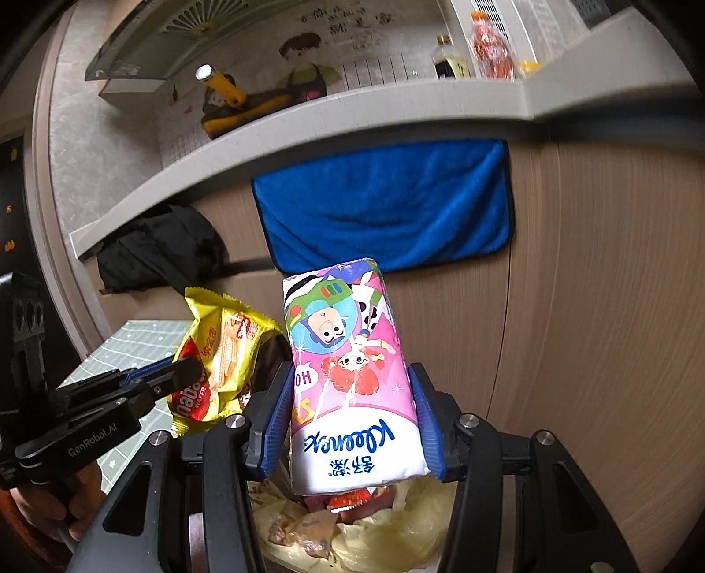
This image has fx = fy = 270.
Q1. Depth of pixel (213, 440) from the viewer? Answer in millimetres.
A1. 65 millimetres

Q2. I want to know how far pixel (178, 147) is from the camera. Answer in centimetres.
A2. 94.7 centimetres

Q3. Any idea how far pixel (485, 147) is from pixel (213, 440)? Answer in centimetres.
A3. 36.8 centimetres

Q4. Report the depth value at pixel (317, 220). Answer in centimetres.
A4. 36.6 centimetres

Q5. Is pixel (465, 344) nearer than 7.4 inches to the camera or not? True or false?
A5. false

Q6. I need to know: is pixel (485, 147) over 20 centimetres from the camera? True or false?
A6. true

